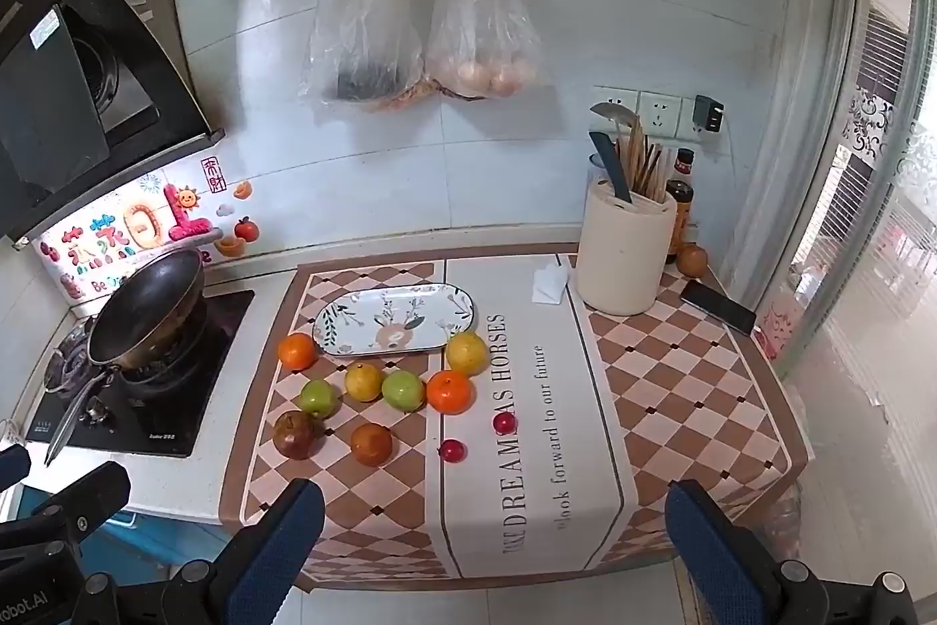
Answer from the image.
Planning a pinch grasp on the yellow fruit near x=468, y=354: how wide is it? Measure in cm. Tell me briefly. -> My estimate is 6.0 centimeters.
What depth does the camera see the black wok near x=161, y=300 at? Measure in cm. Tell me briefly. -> Approximately 65.0 centimeters.
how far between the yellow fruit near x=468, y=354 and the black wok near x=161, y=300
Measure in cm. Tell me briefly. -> About 67.8 centimeters.
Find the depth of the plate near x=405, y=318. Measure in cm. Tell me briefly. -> Its depth is about 69.0 centimeters.
